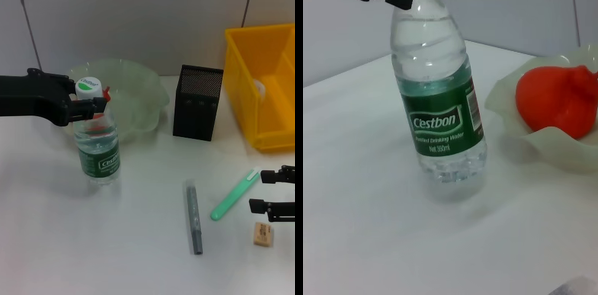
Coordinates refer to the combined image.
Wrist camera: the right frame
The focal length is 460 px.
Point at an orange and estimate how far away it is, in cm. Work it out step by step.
Location: (561, 100)
Opposite edges: (516, 90), (597, 105)
Apparent span = sqrt((597 - 516)^2 + (105 - 90)^2) = 82 px
Actual span: about 8.2 cm
Depth = focal length * actual span / apparent span = 460 * 8.2 / 82 = 46.0 cm
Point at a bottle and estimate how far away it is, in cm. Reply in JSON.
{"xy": [444, 116], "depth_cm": 38.0}
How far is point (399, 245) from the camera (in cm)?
39.1
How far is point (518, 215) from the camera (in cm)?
38.9
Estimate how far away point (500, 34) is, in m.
0.781
